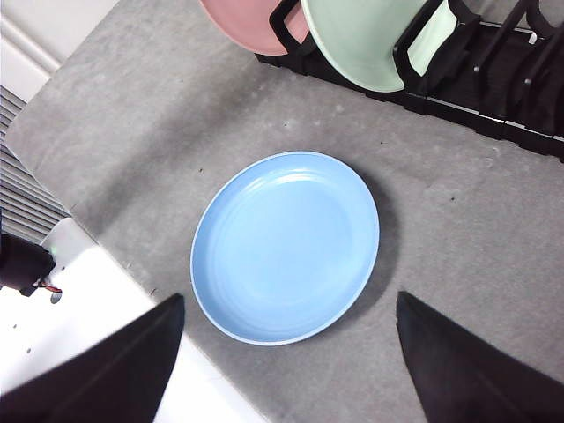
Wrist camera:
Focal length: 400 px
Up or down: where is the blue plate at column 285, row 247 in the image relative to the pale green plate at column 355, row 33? down
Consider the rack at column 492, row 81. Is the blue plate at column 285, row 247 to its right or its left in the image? left
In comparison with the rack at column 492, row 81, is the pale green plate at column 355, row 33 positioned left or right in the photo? left
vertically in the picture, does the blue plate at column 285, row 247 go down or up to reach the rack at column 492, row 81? up
